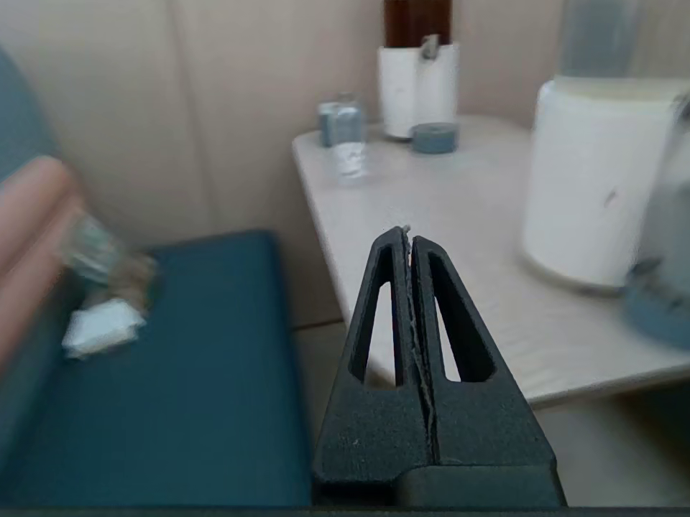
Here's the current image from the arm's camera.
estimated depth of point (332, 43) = 1.4m
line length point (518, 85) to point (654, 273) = 1.2m
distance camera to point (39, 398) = 0.9m
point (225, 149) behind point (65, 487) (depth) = 0.7m
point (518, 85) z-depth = 1.5m
